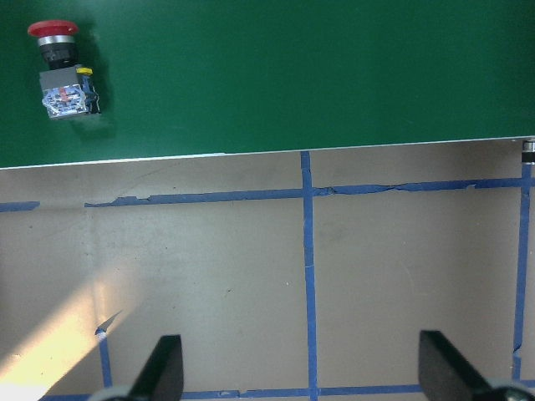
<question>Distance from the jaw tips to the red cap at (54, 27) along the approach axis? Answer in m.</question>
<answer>approximately 0.186 metres</answer>
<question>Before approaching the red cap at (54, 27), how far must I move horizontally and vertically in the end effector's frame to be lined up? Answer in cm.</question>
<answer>left: 19.3 centimetres and up: 18.4 centimetres</answer>
